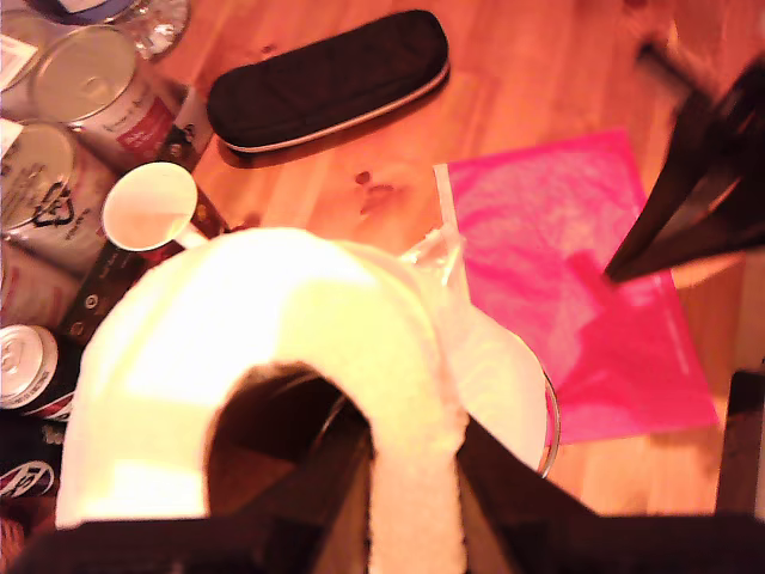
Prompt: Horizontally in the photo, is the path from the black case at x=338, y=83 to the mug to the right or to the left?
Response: Left.

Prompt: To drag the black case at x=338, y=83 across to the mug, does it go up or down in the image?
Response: Down.

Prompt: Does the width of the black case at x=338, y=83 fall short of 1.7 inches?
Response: No.

